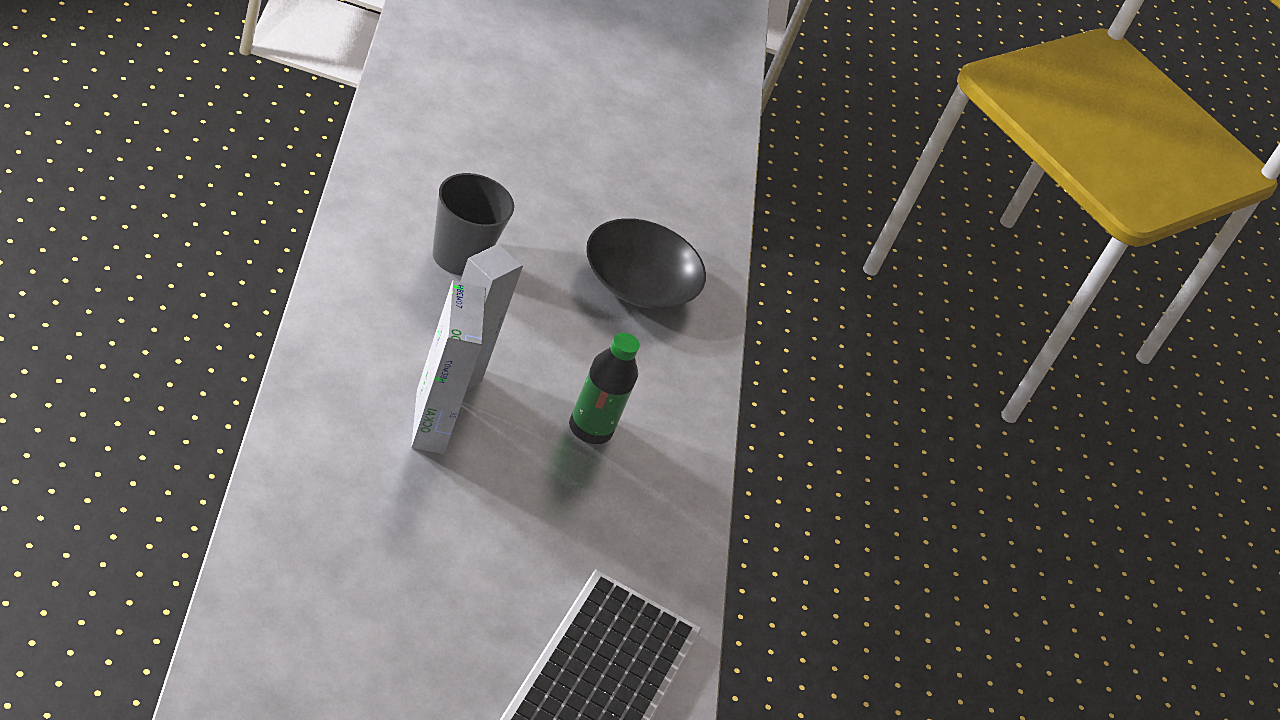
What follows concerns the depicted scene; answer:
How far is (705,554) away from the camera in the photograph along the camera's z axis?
2.20 meters

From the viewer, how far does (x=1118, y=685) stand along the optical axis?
3.09 metres

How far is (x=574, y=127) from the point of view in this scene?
265.5 cm

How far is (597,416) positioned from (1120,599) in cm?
132.6

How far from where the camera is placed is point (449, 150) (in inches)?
100.25

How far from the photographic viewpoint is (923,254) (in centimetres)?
369.4

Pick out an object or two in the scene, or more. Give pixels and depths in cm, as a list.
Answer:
- bowl (645, 263): 250.2 cm
- cup (468, 219): 241.6 cm

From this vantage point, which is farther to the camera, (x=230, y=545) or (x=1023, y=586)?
(x=1023, y=586)

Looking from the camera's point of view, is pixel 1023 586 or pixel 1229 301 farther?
pixel 1229 301

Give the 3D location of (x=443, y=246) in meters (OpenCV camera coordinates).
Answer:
(-0.233, -0.135, 2.365)

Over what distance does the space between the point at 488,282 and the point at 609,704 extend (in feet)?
1.53

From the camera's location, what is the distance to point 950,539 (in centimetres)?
320.0

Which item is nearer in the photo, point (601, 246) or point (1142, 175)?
point (601, 246)

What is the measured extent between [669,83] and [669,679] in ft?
3.37

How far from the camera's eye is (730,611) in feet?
9.71

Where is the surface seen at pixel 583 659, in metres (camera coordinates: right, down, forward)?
(-0.058, 0.305, 2.030)

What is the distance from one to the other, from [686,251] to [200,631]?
84.7 cm

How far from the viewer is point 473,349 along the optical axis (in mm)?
2073
